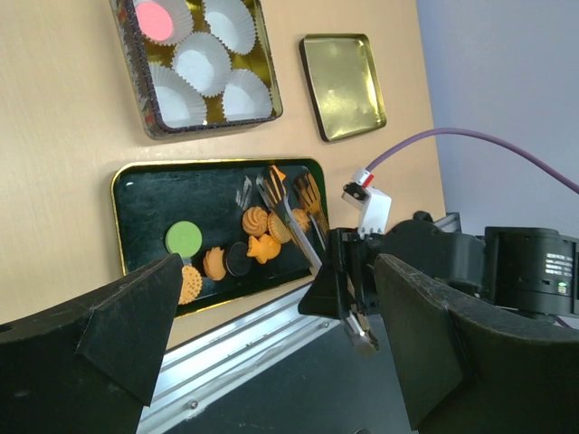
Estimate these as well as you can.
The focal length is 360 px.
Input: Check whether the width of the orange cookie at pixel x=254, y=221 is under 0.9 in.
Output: No
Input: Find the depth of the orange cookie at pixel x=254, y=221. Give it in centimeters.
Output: 48.7 cm
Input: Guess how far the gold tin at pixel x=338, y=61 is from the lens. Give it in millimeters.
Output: 617 mm
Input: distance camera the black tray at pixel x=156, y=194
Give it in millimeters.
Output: 414 mm
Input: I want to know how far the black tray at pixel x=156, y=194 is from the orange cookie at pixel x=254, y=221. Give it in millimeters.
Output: 134 mm
